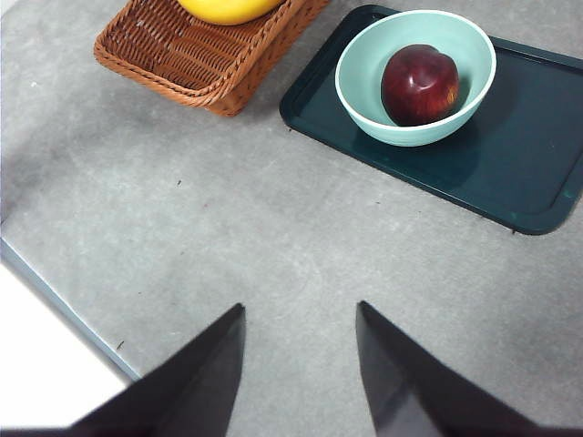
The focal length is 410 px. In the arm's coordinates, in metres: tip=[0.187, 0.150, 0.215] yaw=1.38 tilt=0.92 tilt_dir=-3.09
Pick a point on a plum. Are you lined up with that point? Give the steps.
Plum: pixel (420, 83)
Going straight down, the gripper lands at: (381, 390)
Gap right in the picture ≈ 0.056 m
Gap up in the picture ≈ 0.208 m
Picture right, in the arm's axes = (cos(yaw), sin(yaw)) = (cos(1.38), sin(1.38)) = (0.190, 0.982)
Picture up, in the arm's axes = (-sin(yaw), cos(yaw)) = (-0.982, 0.190)
Move = gap right * picture right + gap up * picture up = 0.056 * (0.190, 0.982) + 0.208 * (-0.982, 0.190) = (-0.194, 0.095) m
Target = tip + move = (0.187, 0.150) + (-0.194, 0.095) = (-0.007, 0.245) m
Length of the move = sqrt((-0.194)^2 + 0.095^2) = 0.216 m
Lined up (within 0.02 m)? 0.216 >= 0.02, so no
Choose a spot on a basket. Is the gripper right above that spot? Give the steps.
Basket: pixel (182, 54)
Going straight down, the gripper lands at: (381, 390)
Gap right in the picture ≈ -0.189 m
Gap up in the picture ≈ 0.360 m
Picture right, in the arm's axes = (cos(yaw), sin(yaw)) = (cos(1.38), sin(1.38)) = (0.190, 0.982)
Picture up, in the arm's axes = (-sin(yaw), cos(yaw)) = (-0.982, 0.190)
Move = gap right * picture right + gap up * picture up = -0.189 * (0.190, 0.982) + 0.360 * (-0.982, 0.190) = (-0.389, -0.117) m
Target = tip + move = (0.187, 0.150) + (-0.389, -0.117) = (-0.202, 0.033) m
Length of the move = sqrt((-0.389)^2 + (-0.117)^2) = 0.406 m
Lined up (within 0.02 m)? 0.406 >= 0.02, so no
